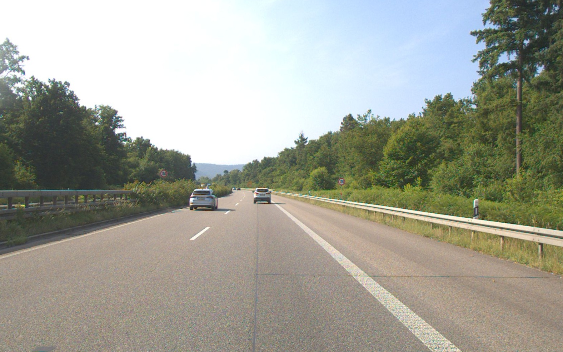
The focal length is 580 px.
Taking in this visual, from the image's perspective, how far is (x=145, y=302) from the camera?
7.67 meters

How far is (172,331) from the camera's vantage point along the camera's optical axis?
6246 millimetres

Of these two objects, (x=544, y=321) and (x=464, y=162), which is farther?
(x=464, y=162)

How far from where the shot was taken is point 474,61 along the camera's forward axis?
5538 centimetres

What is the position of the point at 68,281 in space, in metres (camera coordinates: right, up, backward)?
(-3.49, -1.65, -9.38)

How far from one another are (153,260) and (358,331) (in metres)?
6.91

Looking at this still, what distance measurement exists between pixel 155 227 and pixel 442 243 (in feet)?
36.6

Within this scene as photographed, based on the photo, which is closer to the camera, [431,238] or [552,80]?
[431,238]

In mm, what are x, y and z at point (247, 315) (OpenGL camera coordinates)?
(-420, -1622, -6996)

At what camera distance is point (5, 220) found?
15.4m

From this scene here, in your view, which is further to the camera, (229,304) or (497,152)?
(497,152)

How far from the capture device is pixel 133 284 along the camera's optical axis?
9293mm

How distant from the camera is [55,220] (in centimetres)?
1942

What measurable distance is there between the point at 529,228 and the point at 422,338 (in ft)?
26.4

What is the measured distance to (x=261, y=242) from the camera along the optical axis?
16724 millimetres

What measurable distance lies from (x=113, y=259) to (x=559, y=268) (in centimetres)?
907

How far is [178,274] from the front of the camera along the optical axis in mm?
10291

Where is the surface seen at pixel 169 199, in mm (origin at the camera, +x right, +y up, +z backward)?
(-8731, -1711, -44700)

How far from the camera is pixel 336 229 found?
22.8 metres

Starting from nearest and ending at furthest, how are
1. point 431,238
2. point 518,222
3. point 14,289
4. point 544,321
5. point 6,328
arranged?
1. point 6,328
2. point 544,321
3. point 14,289
4. point 518,222
5. point 431,238

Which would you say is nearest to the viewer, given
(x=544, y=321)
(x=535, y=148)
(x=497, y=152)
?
(x=544, y=321)

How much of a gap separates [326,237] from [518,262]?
23.0ft

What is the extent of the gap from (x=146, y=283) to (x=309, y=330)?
3.94 m
